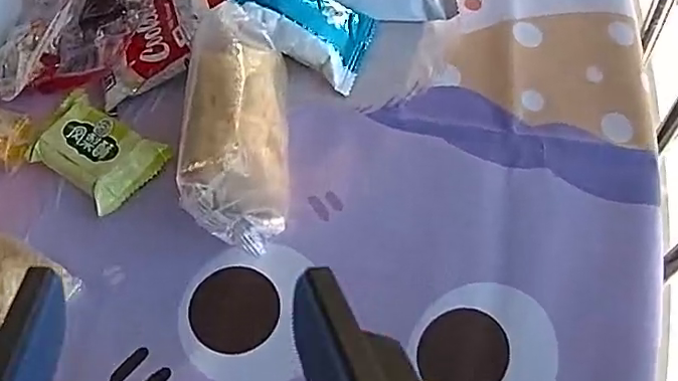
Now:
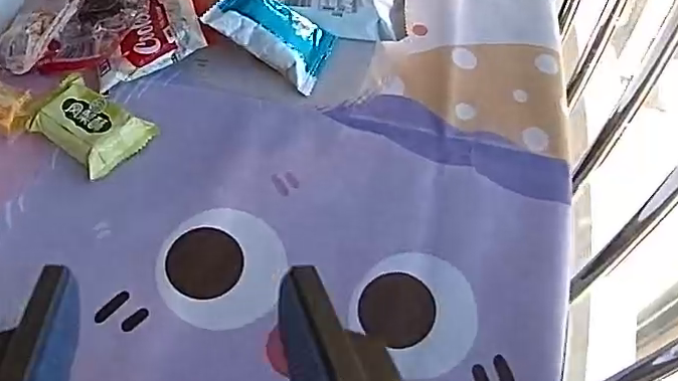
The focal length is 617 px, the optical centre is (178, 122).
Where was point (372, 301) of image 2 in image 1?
[435, 343]
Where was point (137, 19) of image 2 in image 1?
[142, 21]
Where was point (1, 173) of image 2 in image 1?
[3, 211]
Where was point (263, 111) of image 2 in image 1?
[295, 118]
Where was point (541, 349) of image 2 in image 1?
out of view
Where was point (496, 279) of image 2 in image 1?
[579, 307]
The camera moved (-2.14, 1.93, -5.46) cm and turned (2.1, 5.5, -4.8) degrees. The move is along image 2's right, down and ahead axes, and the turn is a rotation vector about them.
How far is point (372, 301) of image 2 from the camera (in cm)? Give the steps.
In image 1: (435, 343)
Lens distortion: too large to triangulate
Depth by eye ~ 28.8 cm
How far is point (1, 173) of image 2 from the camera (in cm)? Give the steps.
In image 1: (3, 211)
Lens distortion: small
Without the rotation = (3, 211) rotated by (-2.1, -5.5, 4.8) degrees = (-72, 219)
Shift in x = -72 - 1 = -73 px
Pixels from centre = -72 - 178 = -250 px
Depth = (focal length * move right - pixels from centre * move ahead) / shift = (617 * (-2.14) - (-250) * (-5.46)) / (-73) = (-1320.38 - 1365) / (-73) = -2685.38 / (-73) = 36.8 cm
